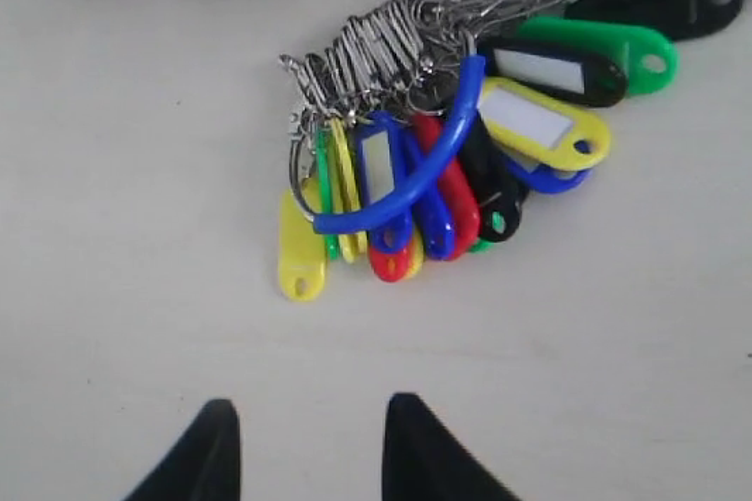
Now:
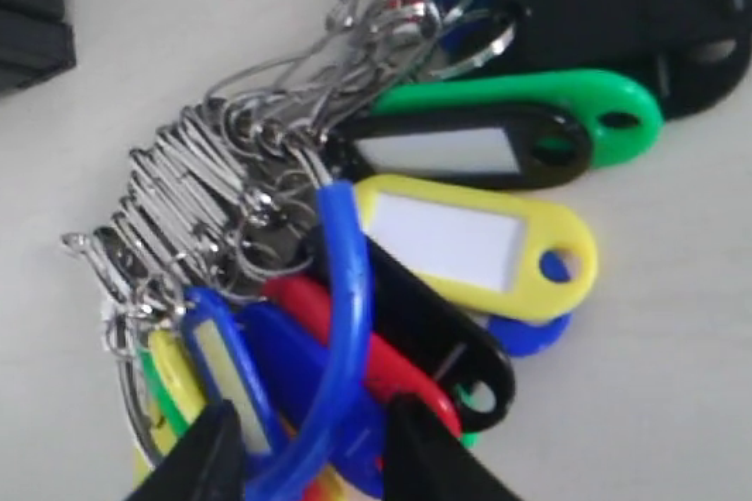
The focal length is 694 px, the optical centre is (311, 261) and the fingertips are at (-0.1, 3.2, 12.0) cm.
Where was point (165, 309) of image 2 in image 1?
[342, 117]
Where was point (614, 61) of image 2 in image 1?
out of view
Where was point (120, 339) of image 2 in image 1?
[301, 127]
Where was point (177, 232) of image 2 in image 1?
[361, 72]
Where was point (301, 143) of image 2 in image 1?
[465, 26]
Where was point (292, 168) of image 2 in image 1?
[451, 52]
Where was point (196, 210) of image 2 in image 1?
[379, 62]
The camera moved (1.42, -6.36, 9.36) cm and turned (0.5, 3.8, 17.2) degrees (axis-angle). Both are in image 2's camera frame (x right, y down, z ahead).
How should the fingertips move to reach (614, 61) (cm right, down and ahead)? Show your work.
In image 1: out of view, so can't triangulate
Depth ≈ 11.2 cm
Right of the camera = (x - centre x) · depth / focal length = (614 - 311) · 11.2 / 694 = 4.9 cm
Down from the camera = (y - centre y) · depth / focal length = (61 - 261) · 11.2 / 694 = -3.2 cm
Offset = (right, down, depth) - fingertips = (4.9, -3.2, 11.2) - (-0.1, 3.2, 12.0) = (5.0, -6.4, -0.8) cm
Would the fingertips close on that exact spot? no
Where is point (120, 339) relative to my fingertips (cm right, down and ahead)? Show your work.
In image 1: (301, 127)
Lens distortion: small
With the camera's turn undone = (301, 127) rotated by (-0.5, -3.8, -17.2) degrees = (217, 148)
Shift in y = 148 - 339 = -191 px
Pixels from centre = 148 - 261 = -113 px
Depth = (focal length · move down - pixels from centre · move ahead) / shift = (694 · (-6.36) - (-113) · 9.36) / (-191) = (-4413.84 - (-1057.68)) / (-191) = -3356.16 / (-191) = 17.6 cm
Right of the camera = (x - centre x) · depth / focal length = (120 - 311) · 17.6 / 694 = -4.8 cm
Down from the camera = (y - centre y) · depth / focal length = (339 - 261) · 17.6 / 694 = 2.0 cm
Offset = (right, down, depth) - fingertips = (-4.8, 2.0, 17.6) - (-0.1, 3.2, 12.0) = (-4.7, -1.2, 5.6) cm
Would the fingertips close on that exact spot? no
